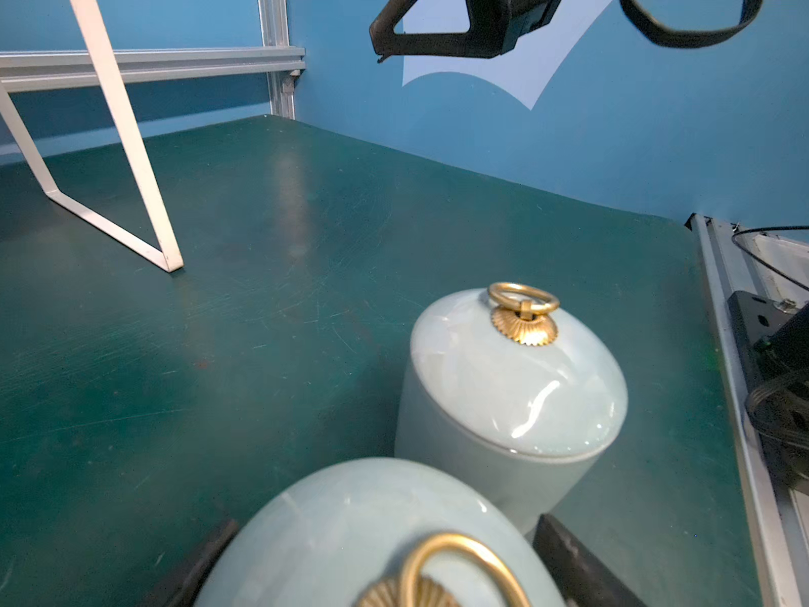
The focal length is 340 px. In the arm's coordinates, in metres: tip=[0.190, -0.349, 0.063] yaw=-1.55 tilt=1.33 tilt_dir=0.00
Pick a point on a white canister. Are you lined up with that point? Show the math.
White canister: pixel (515, 397)
Going straight down, the gripper lands at: (387, 522)
Offset right in the image ≈ 0.037 m
Offset up in the image ≈ 0.025 m
Image right, in the arm's axes = (cos(yaw), sin(yaw)) = (cos(-1.55), sin(-1.55)) = (0.021, -1.000)
Image up, in the arm's axes = (-sin(yaw), cos(yaw)) = (1.000, 0.021)
Move = offset right * image right + offset up * image up = 0.037 * (0.021, -1.000) + 0.025 * (1.000, 0.021) = (0.026, -0.036) m
Goal = tip + move = (0.190, -0.349) + (0.026, -0.036) = (0.216, -0.385) m
Length of the move = sqrt(0.026^2 + (-0.036)^2) = 0.044 m
Lined up (within 0.02 m)? 0.044 >= 0.02, so no
